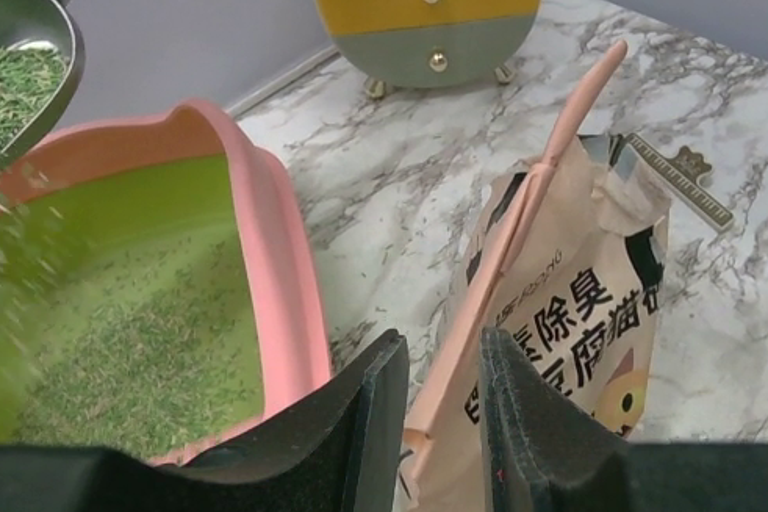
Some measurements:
Operator: For alignment with the beige pouch, would you move the gripper left or right? Reply in plain English.
Robot: The side of the gripper that the beige pouch is on is the right.
Operator: Looking at the gripper, is the scoop off to its left or its right? Reply in plain English.
Robot: Relative to the gripper, the scoop is on the left.
Operator: Does the TCP fall short of the beige pouch after 50 millimetres along its heading?
Robot: Yes
Operator: Quick check: fingertips to the scoop, along the approach axis, how far? Reply in plain English.
Robot: Looking down the gripper's axis, the fingertips are behind the scoop by 253 millimetres.
